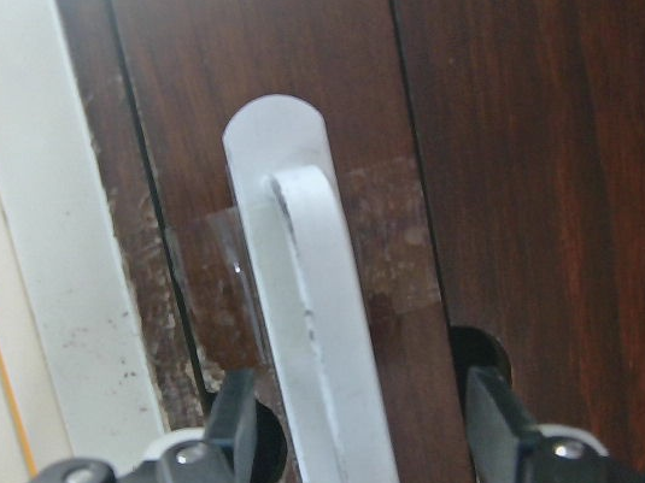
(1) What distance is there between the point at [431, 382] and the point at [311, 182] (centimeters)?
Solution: 8.3
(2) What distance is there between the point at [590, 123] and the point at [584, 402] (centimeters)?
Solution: 9.5
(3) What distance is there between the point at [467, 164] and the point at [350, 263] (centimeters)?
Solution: 6.4
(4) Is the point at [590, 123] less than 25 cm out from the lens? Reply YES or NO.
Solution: YES
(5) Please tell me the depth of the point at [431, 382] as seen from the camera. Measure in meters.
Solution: 0.181
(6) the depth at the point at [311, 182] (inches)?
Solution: 5.4
